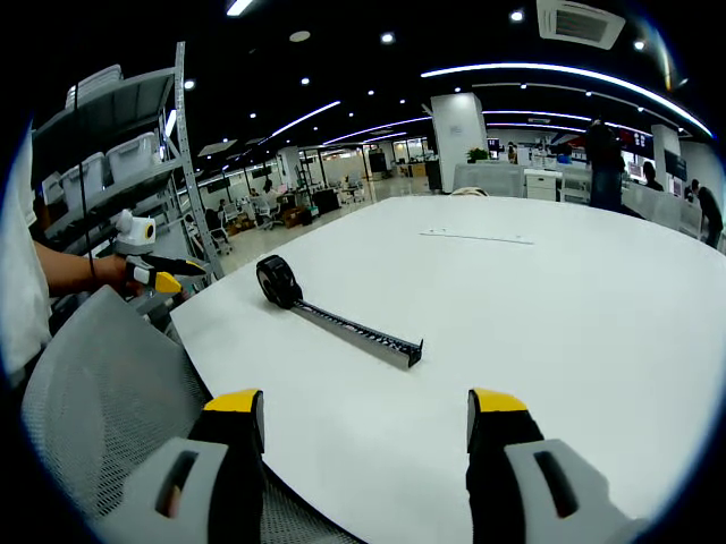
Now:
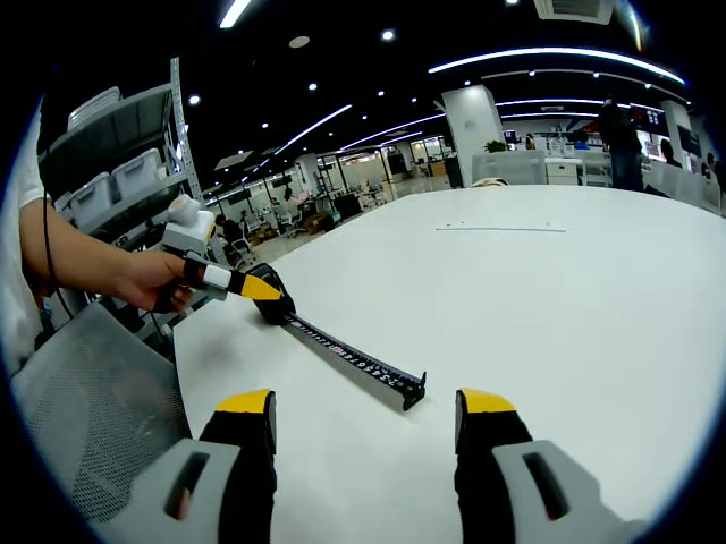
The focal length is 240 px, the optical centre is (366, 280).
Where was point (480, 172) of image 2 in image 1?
[461, 181]
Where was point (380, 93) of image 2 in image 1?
[370, 92]
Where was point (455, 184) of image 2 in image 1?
[434, 187]
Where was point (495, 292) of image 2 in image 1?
[470, 288]
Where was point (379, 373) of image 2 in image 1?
[387, 343]
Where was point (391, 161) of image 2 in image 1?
[372, 159]
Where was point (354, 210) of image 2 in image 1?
[332, 206]
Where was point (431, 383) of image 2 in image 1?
[425, 350]
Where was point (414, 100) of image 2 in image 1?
[403, 101]
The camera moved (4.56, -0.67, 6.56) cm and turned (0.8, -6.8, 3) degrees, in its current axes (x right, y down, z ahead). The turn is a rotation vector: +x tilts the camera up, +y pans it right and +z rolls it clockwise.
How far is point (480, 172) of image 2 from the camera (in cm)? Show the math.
Same point in image 1: (461, 181)
Lens distortion: too large to triangulate
Estimated depth ≈ 109.3 cm
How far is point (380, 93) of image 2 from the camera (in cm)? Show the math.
Same point in image 1: (370, 92)
Lens distortion: too large to triangulate
Estimated depth ≈ 393.4 cm
